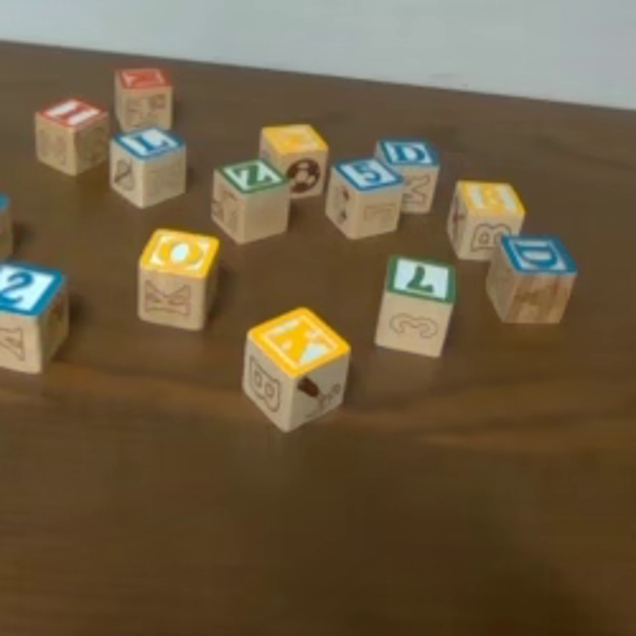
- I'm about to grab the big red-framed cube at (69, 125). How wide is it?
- 3.9 cm
